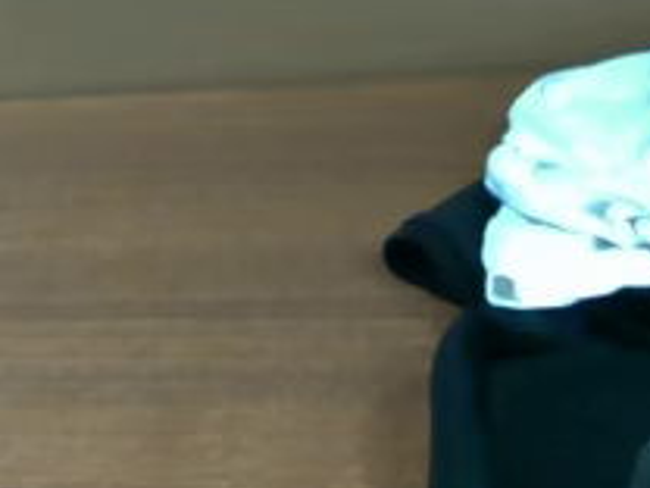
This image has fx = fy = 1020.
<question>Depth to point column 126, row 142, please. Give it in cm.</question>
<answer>approximately 56.2 centimeters</answer>
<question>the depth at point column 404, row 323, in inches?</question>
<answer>approximately 16.7 inches</answer>
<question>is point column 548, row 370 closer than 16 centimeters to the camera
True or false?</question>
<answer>false</answer>
